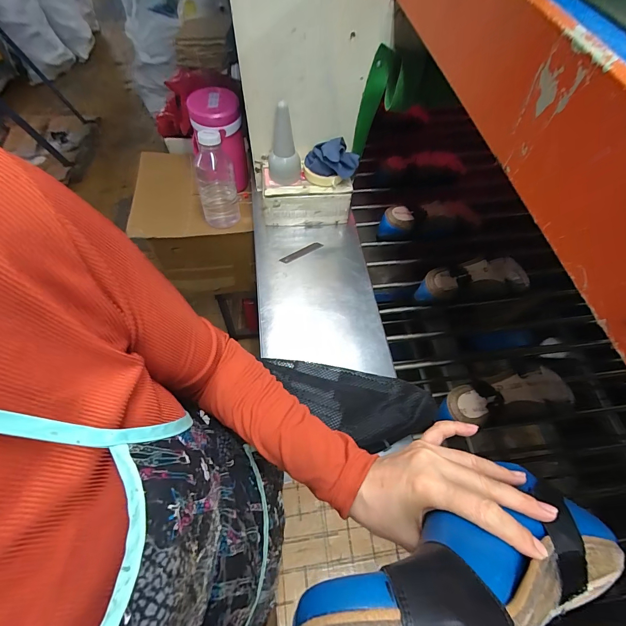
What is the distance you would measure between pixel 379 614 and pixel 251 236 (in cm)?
83.0

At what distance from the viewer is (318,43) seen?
0.533 metres

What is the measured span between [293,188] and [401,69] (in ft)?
0.960

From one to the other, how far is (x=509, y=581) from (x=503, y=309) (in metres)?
0.823

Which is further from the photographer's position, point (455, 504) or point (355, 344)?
point (355, 344)

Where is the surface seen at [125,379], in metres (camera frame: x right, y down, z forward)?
(-0.104, 0.037, 0.182)

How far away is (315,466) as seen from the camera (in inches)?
11.02

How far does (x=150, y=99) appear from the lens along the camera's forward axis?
209.4 cm

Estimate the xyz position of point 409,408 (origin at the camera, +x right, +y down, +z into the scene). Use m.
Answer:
(0.140, 0.139, 0.474)

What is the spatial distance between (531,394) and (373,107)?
64.7cm

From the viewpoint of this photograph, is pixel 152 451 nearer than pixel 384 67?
Yes

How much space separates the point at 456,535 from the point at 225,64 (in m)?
1.312

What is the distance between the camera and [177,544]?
163 mm

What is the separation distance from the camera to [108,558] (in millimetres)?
165

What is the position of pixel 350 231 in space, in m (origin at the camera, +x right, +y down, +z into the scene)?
(0.091, -0.196, 0.790)

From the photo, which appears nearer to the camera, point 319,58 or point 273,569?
point 273,569

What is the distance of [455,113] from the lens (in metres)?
1.043

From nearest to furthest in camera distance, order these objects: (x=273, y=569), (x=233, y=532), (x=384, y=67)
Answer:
(x=233, y=532) → (x=273, y=569) → (x=384, y=67)

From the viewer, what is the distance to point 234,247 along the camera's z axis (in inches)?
35.79

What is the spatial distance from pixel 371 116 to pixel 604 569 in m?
0.797

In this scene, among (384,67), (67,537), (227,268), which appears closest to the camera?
(67,537)

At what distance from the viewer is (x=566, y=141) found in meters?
0.248

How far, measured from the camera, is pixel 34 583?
0.466 feet
